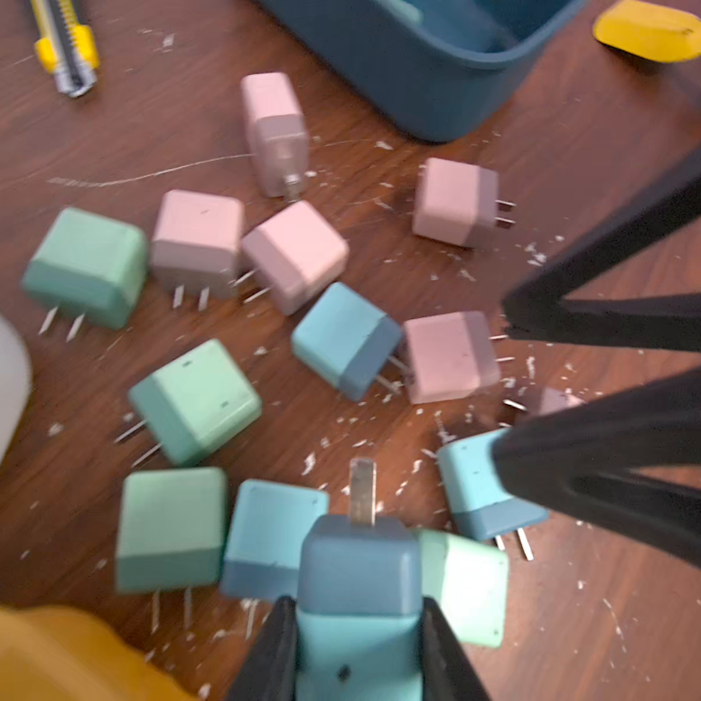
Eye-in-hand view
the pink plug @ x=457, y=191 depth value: 23.7 cm.
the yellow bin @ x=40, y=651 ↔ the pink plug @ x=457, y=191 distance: 26.8 cm.
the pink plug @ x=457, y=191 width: 5.1 cm.
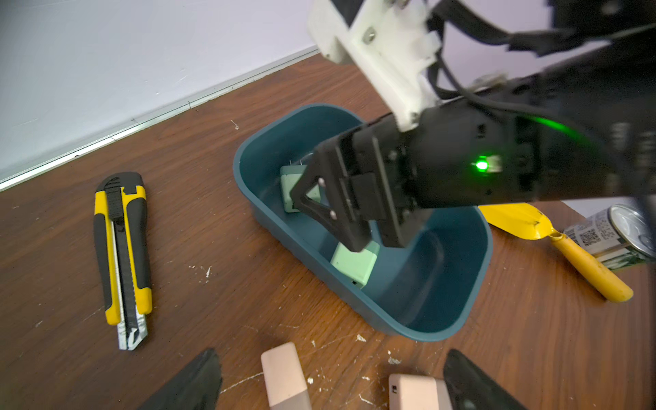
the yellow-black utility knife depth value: 21.4 cm.
